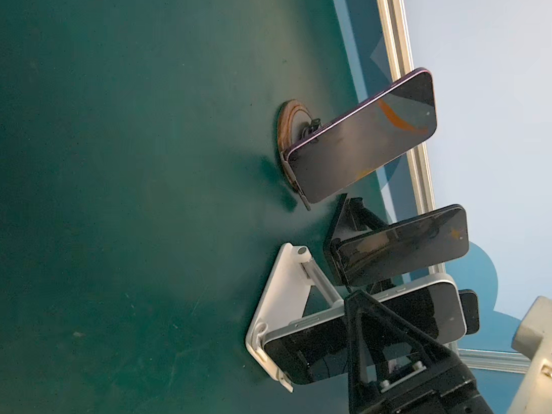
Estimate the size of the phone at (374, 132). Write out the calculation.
Real span ≈ 14.2 cm
Edges: (295, 181), (433, 97)
Span in pixels = √((433 - 295)² + (181 - 97)²) = 162 px
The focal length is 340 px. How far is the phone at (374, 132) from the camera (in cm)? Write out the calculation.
Distance from the camera = focal length · real span / span in pixels = 340 · 14.2 / 162 = 29.8 cm
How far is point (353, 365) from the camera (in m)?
0.20
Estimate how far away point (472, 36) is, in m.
0.47
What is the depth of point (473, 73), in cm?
49.7
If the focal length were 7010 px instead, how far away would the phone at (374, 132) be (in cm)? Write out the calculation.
Distance from the camera = focal length · real span / span in pixels = 7010 · 14.2 / 162 = 614.5 cm
